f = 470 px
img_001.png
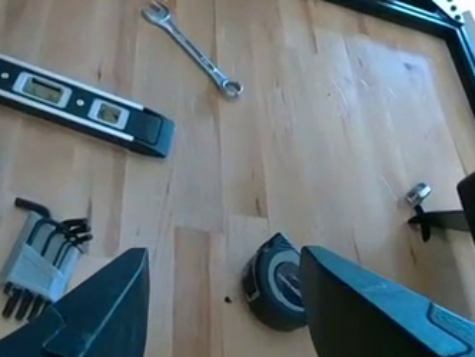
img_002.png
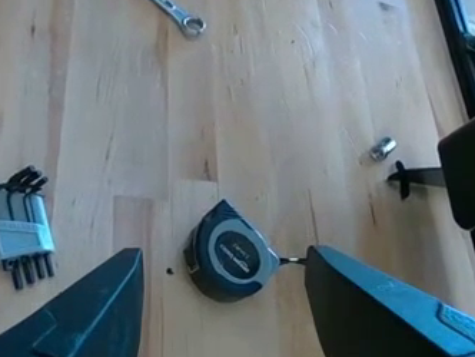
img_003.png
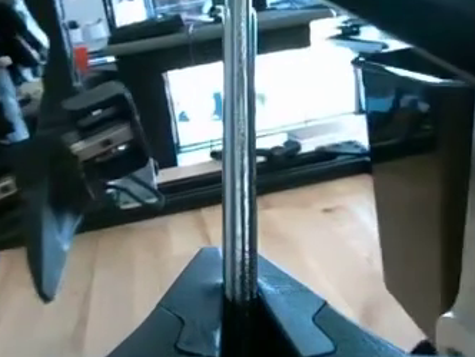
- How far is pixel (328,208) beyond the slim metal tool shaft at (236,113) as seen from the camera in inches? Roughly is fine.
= 19
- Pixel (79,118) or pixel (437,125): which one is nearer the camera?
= pixel (437,125)
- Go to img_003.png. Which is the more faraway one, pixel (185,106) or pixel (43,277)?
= pixel (185,106)
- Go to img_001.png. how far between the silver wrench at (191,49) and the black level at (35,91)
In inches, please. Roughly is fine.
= 7
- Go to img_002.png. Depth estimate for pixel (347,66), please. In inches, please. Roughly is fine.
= 20
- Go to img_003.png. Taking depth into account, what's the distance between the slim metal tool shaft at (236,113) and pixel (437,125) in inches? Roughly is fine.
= 5
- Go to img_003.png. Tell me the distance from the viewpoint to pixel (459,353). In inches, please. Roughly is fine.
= 6
